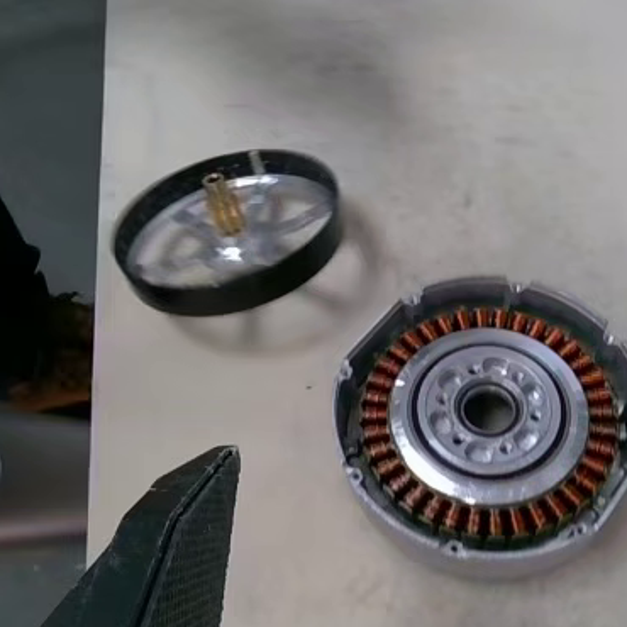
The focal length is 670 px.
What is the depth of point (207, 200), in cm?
22.8
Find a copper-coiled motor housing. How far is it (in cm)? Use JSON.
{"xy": [490, 456], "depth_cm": 19.2}
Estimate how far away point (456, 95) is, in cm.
30.7
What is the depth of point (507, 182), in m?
0.277
